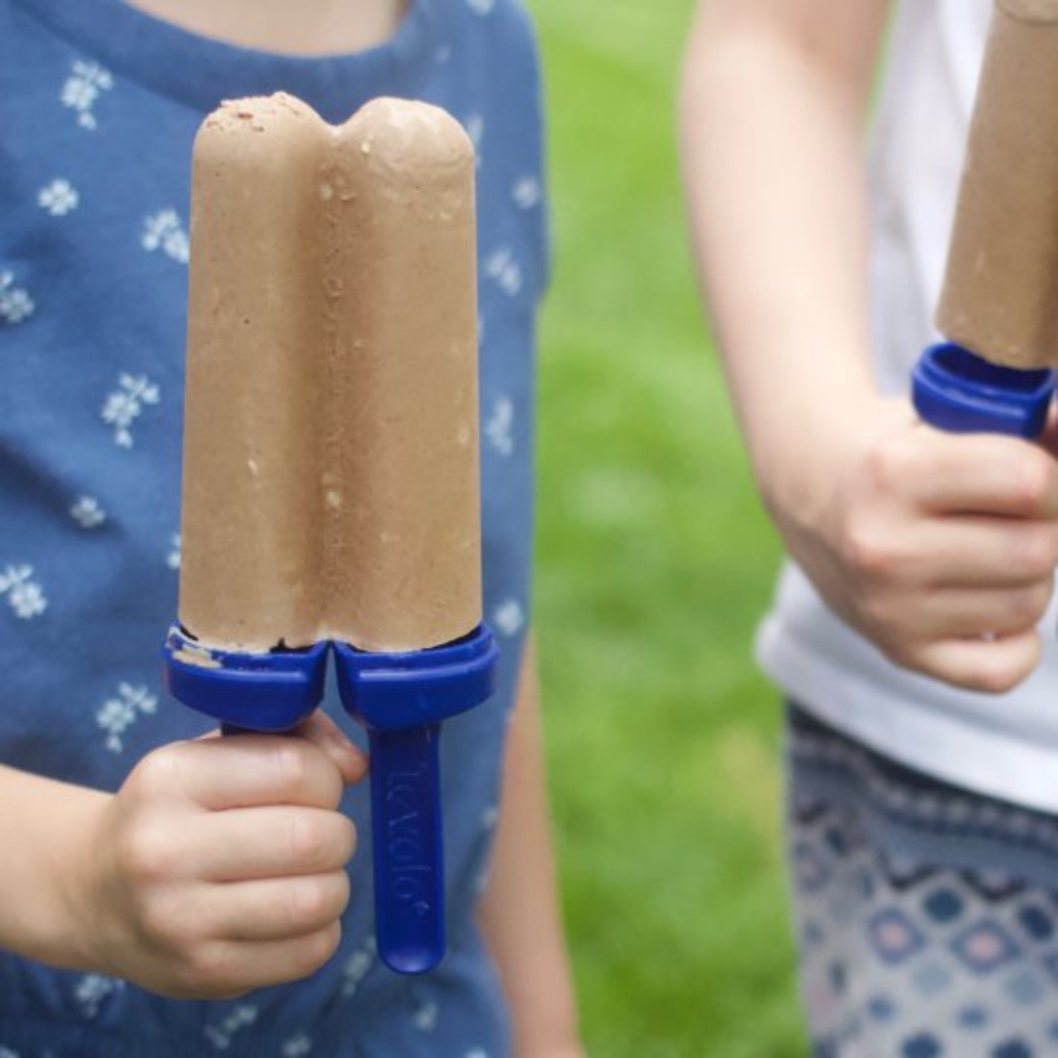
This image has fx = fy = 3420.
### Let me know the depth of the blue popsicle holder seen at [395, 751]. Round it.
75 centimetres

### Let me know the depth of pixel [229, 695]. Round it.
73 centimetres

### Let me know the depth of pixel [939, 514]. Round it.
81 centimetres

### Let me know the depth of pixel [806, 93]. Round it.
98 centimetres

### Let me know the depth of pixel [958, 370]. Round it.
80 centimetres

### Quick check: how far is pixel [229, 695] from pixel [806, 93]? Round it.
33 centimetres

